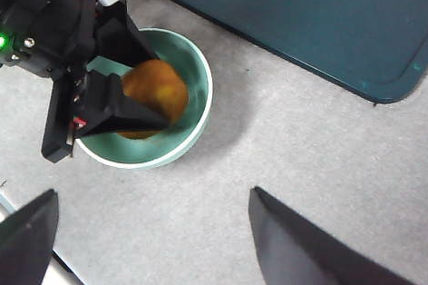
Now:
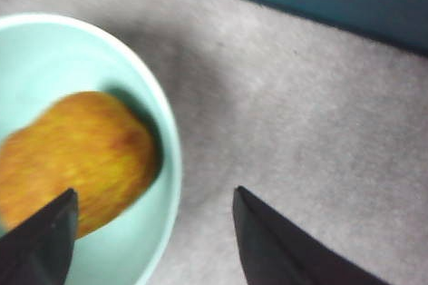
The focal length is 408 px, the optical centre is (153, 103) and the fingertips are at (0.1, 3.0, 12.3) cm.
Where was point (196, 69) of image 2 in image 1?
[231, 79]
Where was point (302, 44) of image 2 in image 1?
[291, 77]
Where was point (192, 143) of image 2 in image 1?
[220, 117]
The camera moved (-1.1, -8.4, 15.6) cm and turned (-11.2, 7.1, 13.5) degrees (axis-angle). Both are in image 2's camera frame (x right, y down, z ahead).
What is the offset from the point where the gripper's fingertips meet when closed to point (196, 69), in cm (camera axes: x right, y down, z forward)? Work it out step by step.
Match in image 1: (231, 79)
Lens distortion: small
With the camera's turn undone = (231, 79) rotated by (11.2, -7.1, -13.5) degrees = (164, -14)
Parallax in y = -14 - 69 = -83 px
Pixels from centre = -14 - 103 = -117 px
Depth = (focal length · move down - pixels from centre · move ahead) / parallax = (408 · (-8.4) - (-117) · 15.6) / (-83) = (-3427.2 - (-1825.2)) / (-83) = -1602 / (-83) = 19.3 cm
Right of the camera = (x - centre x) · depth / focal length = (196 - 153) · 19.3 / 408 = 2.0 cm
Down from the camera = (y - centre y) · depth / focal length = (69 - 103) · 19.3 / 408 = -1.6 cm
From the fingertips = (right, down, depth) - fingertips = (2.0, -1.6, 19.3) - (0.1, 3.0, 12.3) = (1.9, -4.6, 7.0) cm
Would the fingertips close on that exact spot? no
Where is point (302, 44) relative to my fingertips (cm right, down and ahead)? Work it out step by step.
Match in image 1: (291, 77)
Lens distortion: small
With the camera's turn undone = (291, 77) rotated by (11.2, -7.1, -13.5) degrees = (222, -29)
Parallax in x = 222 - 302 = -80 px
Pixels from centre = 222 - 153 = 69 px
Depth = (focal length · move right - pixels from centre · move ahead) / parallax = (408 · (-1.1) - 69 · 15.6) / (-80) = (-448.8 - 1076.4) / (-80) = -1525.2 / (-80) = 19.1 cm
Right of the camera = (x - centre x) · depth / focal length = (302 - 153) · 19.1 / 408 = 7.0 cm
Down from the camera = (y - centre y) · depth / focal length = (44 - 103) · 19.1 / 408 = -2.8 cm
From the fingertips = (right, down, depth) - fingertips = (7.0, -2.8, 19.1) - (0.1, 3.0, 12.3) = (6.9, -5.8, 6.8) cm
Would the fingertips close on that exact spot? no
